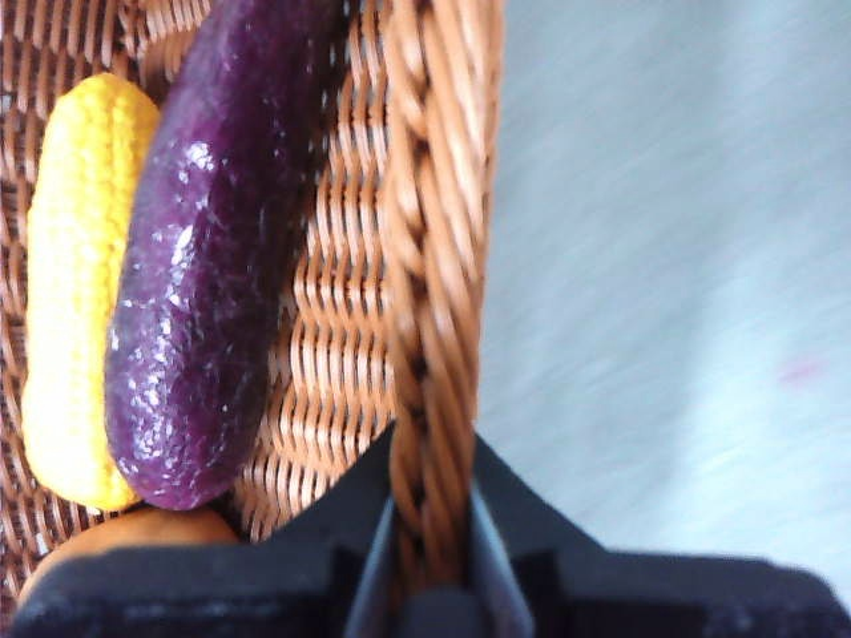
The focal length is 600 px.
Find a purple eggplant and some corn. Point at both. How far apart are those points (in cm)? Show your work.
Purple eggplant: at (213, 251), depth ≈ 15.9 cm
Corn: at (72, 293), depth ≈ 18.9 cm
Offset across the image ≈ 5.6 cm
Depth offset = 18.9 - 15.9 = 3.0 cm
Straight-line distance = sqrt(offset across the image^2 + depth offset^2) = sqrt(5.6^2 + 3.0^2) = 6.4 cm
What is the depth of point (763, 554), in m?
0.230
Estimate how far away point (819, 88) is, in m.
0.217
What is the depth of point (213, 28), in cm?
15.7
